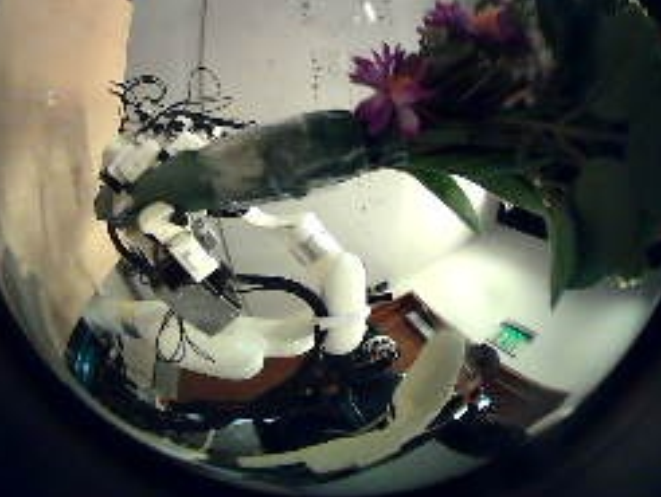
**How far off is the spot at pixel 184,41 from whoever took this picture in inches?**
~17.5 in

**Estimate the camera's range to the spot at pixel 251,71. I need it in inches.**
~24.1 in

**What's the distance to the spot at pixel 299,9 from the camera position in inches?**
~18.7 in

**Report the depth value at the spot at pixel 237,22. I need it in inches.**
~17.9 in

